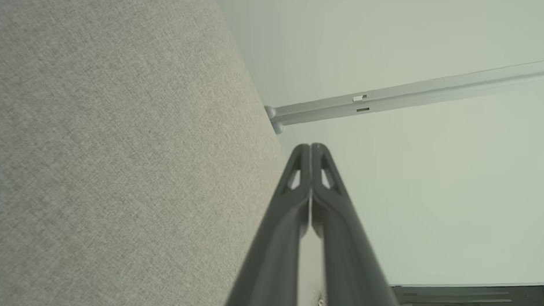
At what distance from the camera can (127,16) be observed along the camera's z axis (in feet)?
0.722

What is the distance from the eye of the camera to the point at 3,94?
146mm

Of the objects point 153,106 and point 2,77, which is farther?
point 153,106

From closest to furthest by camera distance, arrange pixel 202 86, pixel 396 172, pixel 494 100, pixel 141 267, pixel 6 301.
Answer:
pixel 6 301 → pixel 141 267 → pixel 202 86 → pixel 494 100 → pixel 396 172

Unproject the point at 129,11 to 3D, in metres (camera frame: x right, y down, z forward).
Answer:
(-0.109, -0.109, 0.222)

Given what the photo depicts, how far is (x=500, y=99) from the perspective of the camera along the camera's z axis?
1.771 ft

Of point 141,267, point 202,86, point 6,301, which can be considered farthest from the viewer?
point 202,86

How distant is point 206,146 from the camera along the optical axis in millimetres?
288

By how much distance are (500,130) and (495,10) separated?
0.281 meters

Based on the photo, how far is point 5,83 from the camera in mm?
147

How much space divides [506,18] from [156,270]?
0.621 metres

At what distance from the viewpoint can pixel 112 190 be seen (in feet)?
0.637

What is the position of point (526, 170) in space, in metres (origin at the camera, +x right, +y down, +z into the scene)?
(0.629, 0.045, 0.632)

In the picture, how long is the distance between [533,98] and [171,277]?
720 mm

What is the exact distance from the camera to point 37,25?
6.37 inches

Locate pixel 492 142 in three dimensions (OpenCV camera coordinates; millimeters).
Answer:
(515, -24, 609)

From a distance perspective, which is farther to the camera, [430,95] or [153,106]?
[430,95]

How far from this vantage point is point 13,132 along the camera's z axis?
149 millimetres

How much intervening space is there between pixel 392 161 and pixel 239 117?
0.517 meters

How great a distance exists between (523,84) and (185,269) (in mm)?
652

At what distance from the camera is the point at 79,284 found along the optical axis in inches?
6.72

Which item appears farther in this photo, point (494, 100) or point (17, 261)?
point (494, 100)

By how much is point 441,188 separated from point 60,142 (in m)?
0.817
